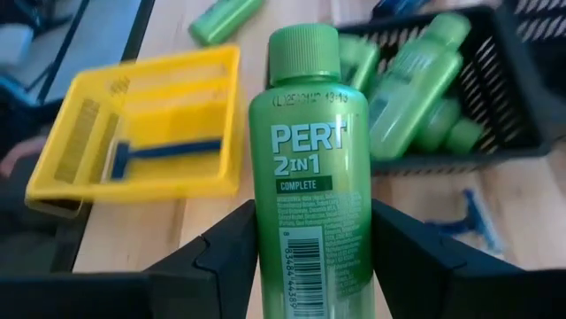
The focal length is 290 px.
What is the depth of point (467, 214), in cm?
17.6
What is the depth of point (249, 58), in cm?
28.7
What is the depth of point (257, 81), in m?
0.272
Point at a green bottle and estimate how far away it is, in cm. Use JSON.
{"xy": [309, 137], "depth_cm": 7.6}
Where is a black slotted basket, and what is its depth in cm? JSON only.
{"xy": [496, 87], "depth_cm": 17.6}
